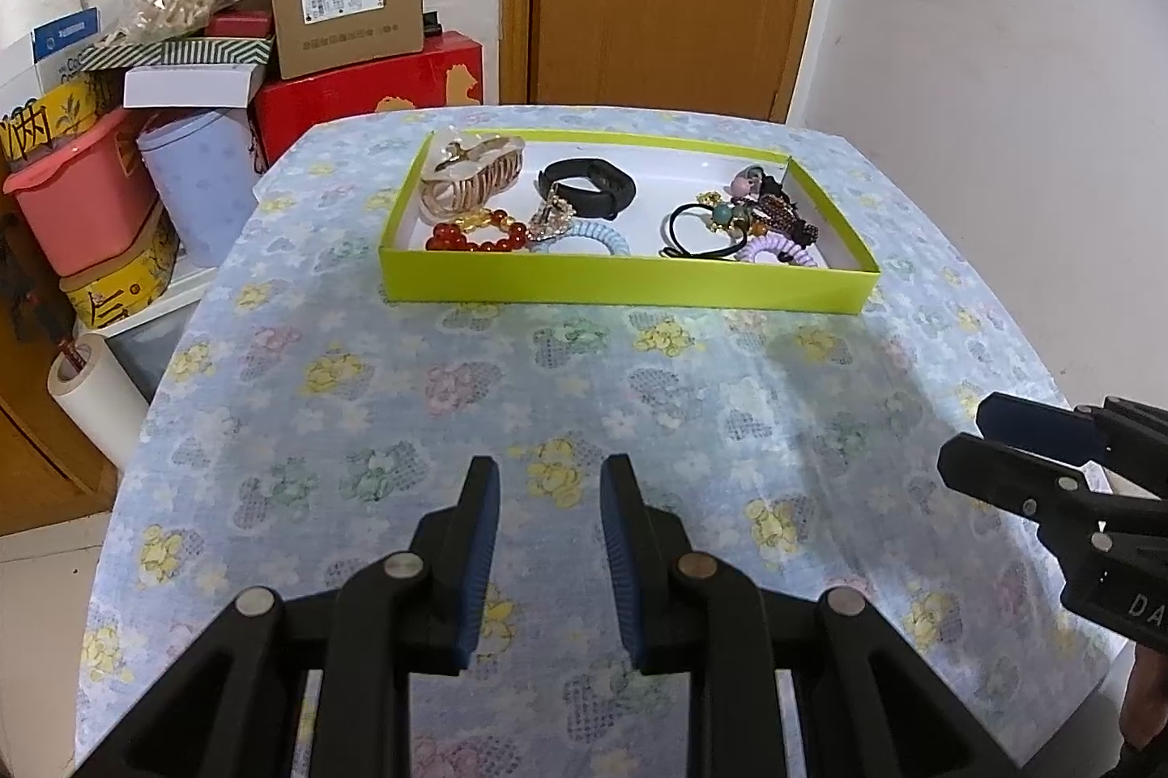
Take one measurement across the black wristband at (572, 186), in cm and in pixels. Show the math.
Actual size ≈ 6.3 cm
Edge pixels: (538, 183), (635, 192)
Size in the image = √((635 - 538)² + (192 - 183)²) = 97 px
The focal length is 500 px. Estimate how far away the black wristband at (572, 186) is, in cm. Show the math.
Distance from the camera = focal length × actual size / size in the image = 500 × 6.3 / 97 = 32.5 cm
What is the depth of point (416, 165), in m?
0.30
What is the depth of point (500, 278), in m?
0.24
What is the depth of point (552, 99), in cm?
100.6
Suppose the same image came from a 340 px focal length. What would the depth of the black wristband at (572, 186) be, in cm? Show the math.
Distance from the camera = focal length × actual size / size in the image = 340 × 6.3 / 97 = 22.1 cm
